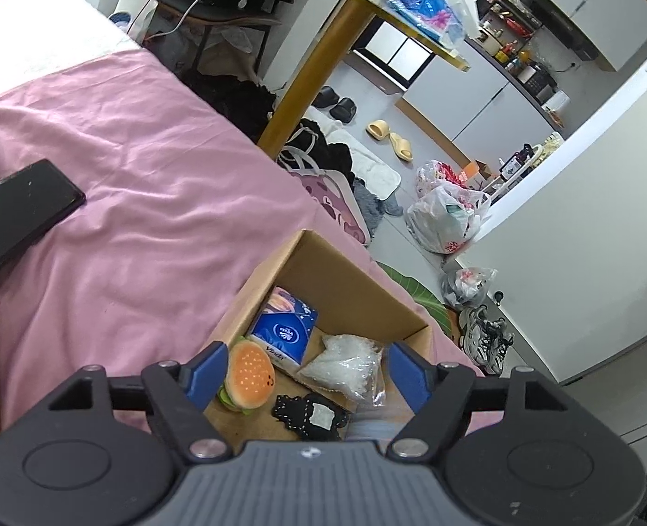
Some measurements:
Input: in the picture how much farther away the spot at (466,138) is than the spot at (584,316)
Output: about 1.003 meters
Input: The spot at (109,84) is less than 0.3 meters from camera, true?
Output: nope
Input: Of the spot at (241,474) and the spot at (20,320), which sits deeper in the scene?
Output: the spot at (20,320)
Input: How far is the spot at (31,325) from where the picture was taken?
Output: about 0.195 meters
Input: How far does the spot at (121,342) lie from the point of view of this shot?
Output: about 0.242 meters
